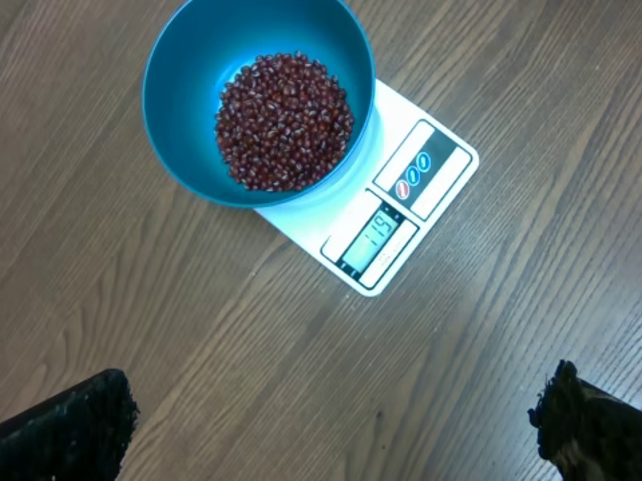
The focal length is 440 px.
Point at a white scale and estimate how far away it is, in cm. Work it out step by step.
Location: (360, 222)
Opposite edges: (315, 256), (427, 114)
Apparent span = √((427 - 315)² + (256 - 114)²) = 181 px
Actual span ≈ 15.1 cm
Depth = focal length · actual span / apparent span = 440 · 15.1 / 181 = 36.7 cm
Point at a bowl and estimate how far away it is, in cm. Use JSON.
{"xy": [217, 34], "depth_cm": 33.6}
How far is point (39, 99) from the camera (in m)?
0.44
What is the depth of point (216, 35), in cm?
33.6
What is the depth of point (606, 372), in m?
0.34
